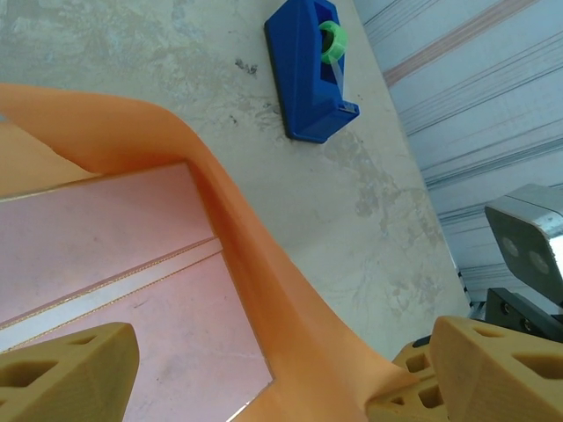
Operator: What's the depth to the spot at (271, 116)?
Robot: 14.8 in
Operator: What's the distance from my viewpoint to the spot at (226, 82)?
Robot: 13.6 in
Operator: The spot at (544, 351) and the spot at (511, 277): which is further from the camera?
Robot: the spot at (511, 277)
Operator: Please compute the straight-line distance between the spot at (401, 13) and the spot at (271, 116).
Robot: 16.9 in
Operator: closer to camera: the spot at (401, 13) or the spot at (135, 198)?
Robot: the spot at (135, 198)
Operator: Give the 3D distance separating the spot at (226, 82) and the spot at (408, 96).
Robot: 17.4 in
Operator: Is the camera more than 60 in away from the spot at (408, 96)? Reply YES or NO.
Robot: NO
